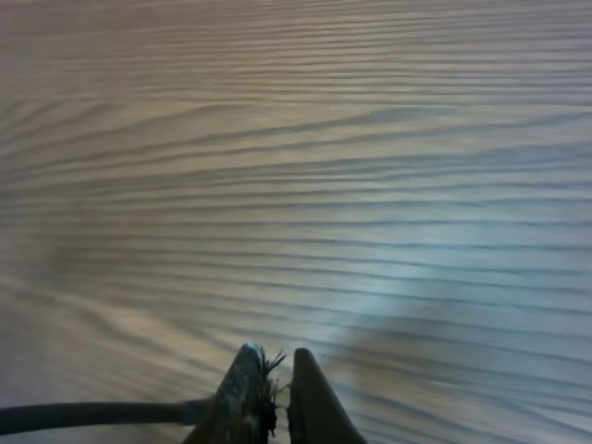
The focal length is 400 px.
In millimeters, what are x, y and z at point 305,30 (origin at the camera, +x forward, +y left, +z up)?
(221, -5, 107)

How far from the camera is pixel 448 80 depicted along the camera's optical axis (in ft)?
0.619

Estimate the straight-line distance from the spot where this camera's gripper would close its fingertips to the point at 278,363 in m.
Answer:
0.085

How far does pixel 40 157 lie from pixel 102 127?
51 millimetres

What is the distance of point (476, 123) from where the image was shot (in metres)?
0.179

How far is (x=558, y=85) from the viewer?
17.3cm

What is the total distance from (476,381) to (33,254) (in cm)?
24.4

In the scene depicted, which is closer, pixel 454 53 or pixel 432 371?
pixel 432 371

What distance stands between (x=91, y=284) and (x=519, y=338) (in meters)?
0.207

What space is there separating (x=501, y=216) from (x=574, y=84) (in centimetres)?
6.6

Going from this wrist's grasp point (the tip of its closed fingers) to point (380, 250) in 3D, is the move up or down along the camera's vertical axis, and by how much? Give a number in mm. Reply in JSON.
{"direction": "up", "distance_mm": 22}

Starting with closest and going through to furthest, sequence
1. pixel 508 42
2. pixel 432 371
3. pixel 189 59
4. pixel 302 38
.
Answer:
pixel 432 371 < pixel 508 42 < pixel 302 38 < pixel 189 59

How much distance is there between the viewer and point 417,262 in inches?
6.71

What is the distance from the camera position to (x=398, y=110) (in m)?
0.192

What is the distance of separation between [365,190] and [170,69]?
147 mm

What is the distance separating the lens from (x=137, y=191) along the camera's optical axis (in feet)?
0.738

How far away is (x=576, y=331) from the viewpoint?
148 millimetres

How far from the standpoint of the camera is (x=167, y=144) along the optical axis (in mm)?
228

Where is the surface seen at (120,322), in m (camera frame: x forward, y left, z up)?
(0.205, 0.091, -0.052)

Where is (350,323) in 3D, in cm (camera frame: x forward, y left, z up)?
(17.1, -2.3, -4.3)

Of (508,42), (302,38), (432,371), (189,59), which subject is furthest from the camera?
(189,59)

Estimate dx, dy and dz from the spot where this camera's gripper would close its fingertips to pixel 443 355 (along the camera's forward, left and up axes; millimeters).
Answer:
(63, -60, -18)

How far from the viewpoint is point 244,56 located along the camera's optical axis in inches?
9.02

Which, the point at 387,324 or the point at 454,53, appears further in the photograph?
the point at 454,53

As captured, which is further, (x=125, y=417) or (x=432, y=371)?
(x=125, y=417)

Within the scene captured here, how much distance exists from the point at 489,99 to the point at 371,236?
8.1 centimetres

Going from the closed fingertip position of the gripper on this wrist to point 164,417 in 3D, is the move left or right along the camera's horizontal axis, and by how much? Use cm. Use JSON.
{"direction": "left", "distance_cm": 5.9}
